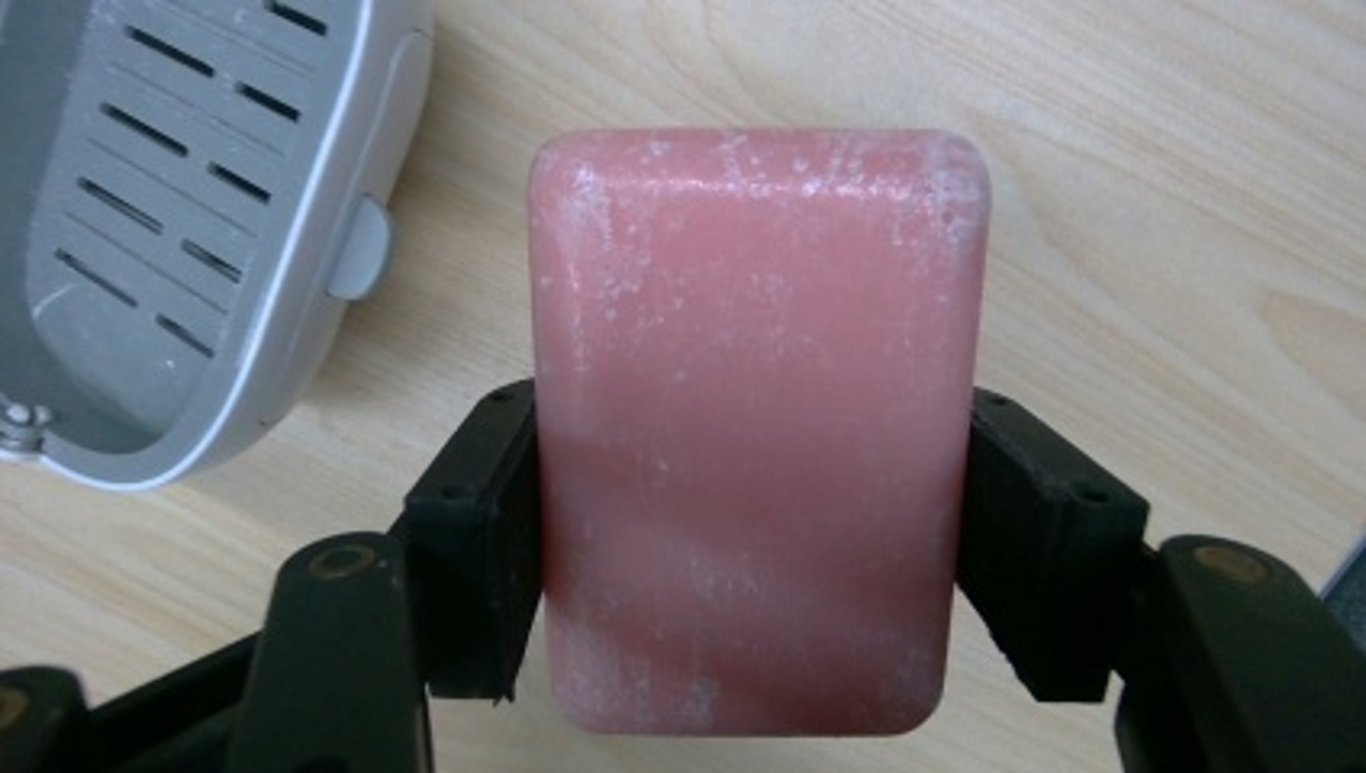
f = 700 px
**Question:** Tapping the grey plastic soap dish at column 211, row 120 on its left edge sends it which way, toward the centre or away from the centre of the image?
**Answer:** toward the centre

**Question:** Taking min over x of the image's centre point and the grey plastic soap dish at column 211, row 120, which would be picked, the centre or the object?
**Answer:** the object

